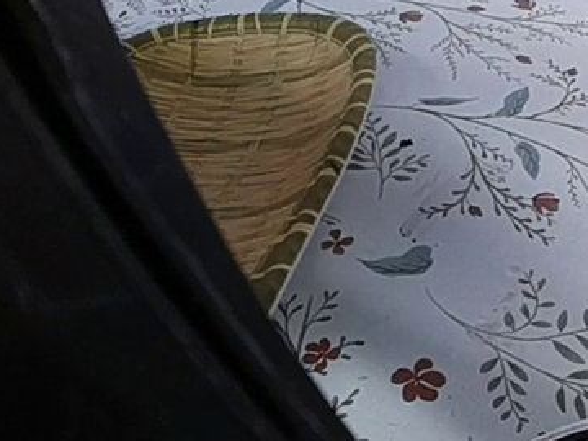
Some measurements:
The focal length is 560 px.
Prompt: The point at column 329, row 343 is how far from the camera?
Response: 7.6 in

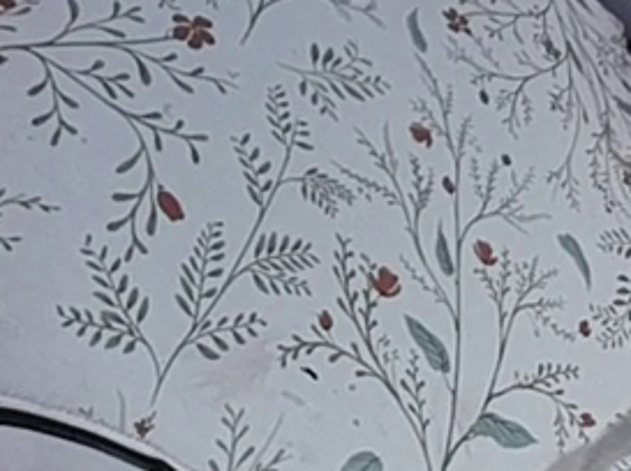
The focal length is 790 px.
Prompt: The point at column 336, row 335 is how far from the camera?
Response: 9.8 in

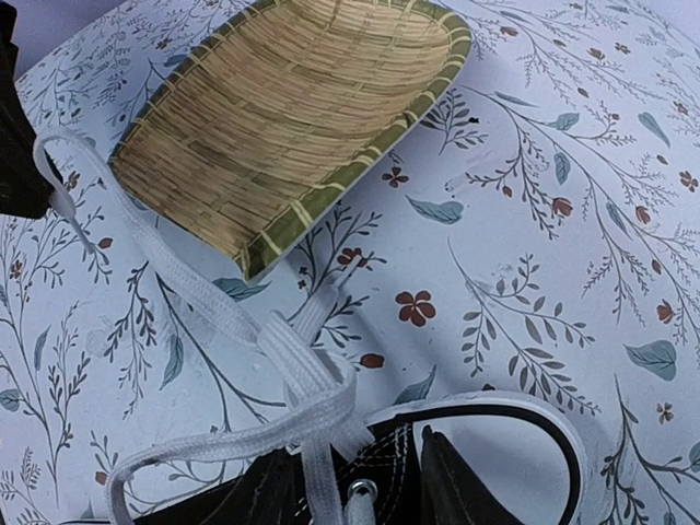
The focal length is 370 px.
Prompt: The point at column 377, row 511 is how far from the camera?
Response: 3.4 in

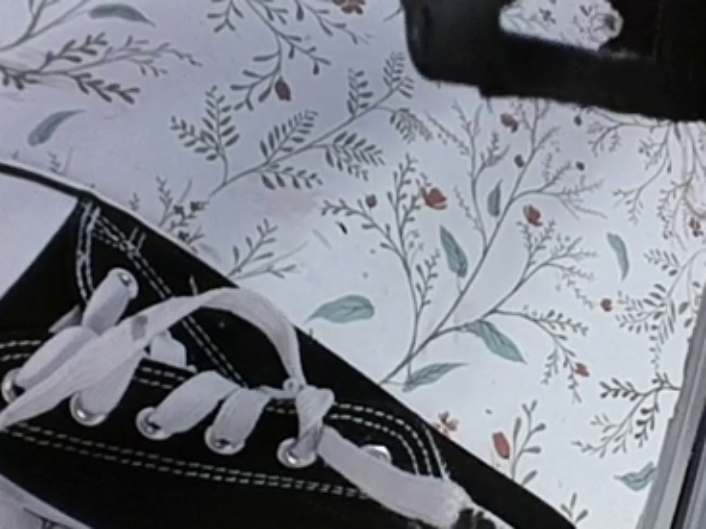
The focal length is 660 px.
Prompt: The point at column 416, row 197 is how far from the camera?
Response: 10.9 in

